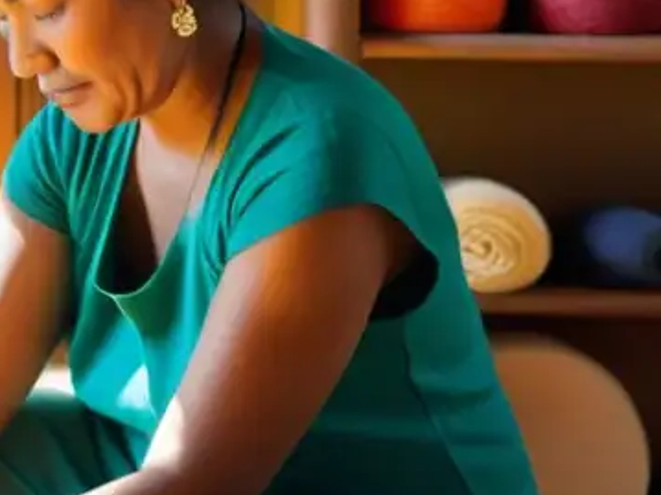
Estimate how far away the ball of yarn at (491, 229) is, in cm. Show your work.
Opposite edges: (479, 177), (509, 294)
Actual size ≈ 19.7 cm
Size in pixels = √((509 - 479)² + (294 - 177)²) = 121 px
Focal length ≈ 2090 px
Distance = focal length × actual size / size in pixels = 2090 × 19.7 / 121 = 340.3 cm
